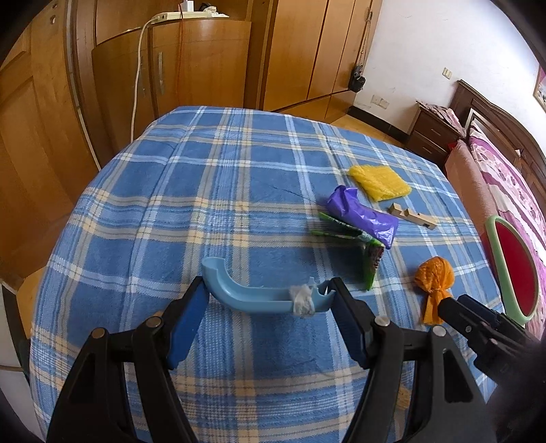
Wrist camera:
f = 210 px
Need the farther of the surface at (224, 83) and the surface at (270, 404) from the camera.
The surface at (224, 83).
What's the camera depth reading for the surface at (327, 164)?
That's 25.4 centimetres.
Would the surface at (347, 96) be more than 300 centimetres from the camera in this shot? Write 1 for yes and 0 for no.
0
